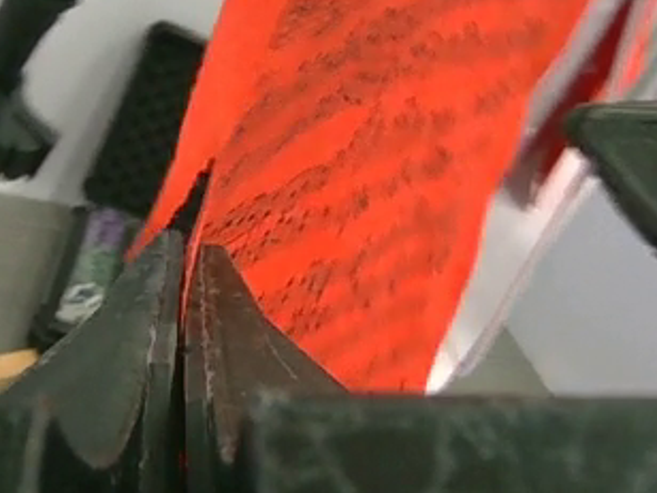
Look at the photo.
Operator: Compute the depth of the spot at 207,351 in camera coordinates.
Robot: About 0.095 m.
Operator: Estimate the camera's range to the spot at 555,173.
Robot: About 0.408 m.
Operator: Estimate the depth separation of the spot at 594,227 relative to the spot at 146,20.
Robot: About 0.320 m.
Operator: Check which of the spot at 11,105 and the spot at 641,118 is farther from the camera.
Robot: The spot at 11,105.
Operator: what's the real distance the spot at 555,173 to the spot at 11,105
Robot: About 0.361 m.
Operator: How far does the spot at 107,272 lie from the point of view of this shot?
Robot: About 0.883 m.
